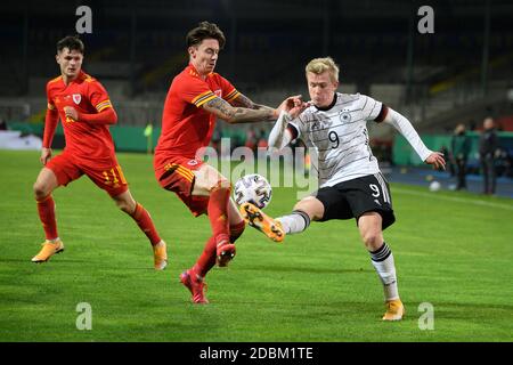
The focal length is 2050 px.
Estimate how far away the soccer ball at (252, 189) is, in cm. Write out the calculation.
Opposite edges: (233, 191), (271, 191)
Actual span: about 32.9 cm
Apparent span = 271 - 233 = 38 px
Distance from the camera = focal length * actual span / apparent span = 2050 * 32.9 / 38 = 1774.9 cm
